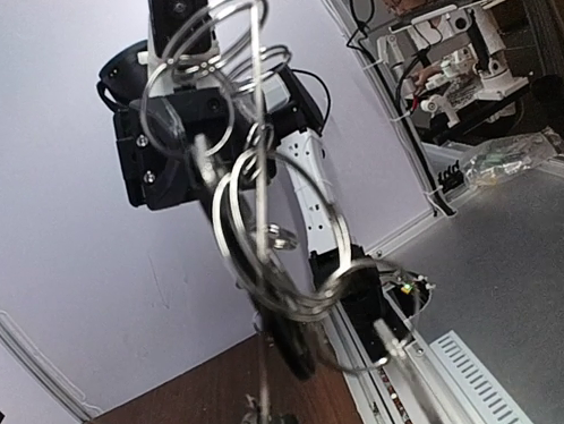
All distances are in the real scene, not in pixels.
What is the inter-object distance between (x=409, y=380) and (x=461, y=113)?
989 mm

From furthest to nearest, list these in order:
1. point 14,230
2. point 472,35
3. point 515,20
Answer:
point 515,20 → point 472,35 → point 14,230

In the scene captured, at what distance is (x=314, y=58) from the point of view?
2.209 ft

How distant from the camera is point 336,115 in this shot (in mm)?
707

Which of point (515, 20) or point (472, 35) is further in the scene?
point (515, 20)

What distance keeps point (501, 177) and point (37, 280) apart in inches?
40.89

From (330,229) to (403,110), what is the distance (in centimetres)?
32.4

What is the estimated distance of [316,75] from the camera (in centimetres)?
68.2

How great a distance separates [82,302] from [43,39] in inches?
22.25

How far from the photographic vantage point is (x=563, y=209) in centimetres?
52.4

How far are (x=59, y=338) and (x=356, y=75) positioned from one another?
87.8cm

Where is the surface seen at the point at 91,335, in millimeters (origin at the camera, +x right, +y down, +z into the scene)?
(-441, 281, 773)

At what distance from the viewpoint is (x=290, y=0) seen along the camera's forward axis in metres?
0.639

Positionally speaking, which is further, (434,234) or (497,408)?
(434,234)

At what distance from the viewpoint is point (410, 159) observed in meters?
0.740

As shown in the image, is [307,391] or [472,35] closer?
[307,391]

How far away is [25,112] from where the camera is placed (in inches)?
24.77

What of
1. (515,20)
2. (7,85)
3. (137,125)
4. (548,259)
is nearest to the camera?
(137,125)

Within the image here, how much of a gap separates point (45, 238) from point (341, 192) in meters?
0.628

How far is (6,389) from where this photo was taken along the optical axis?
0.650 meters

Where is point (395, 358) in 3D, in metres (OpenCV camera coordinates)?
(0.161, 0.203, 0.491)

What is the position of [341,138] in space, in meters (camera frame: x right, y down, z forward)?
(0.115, -0.141, 0.720)

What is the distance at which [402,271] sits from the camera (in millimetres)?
651
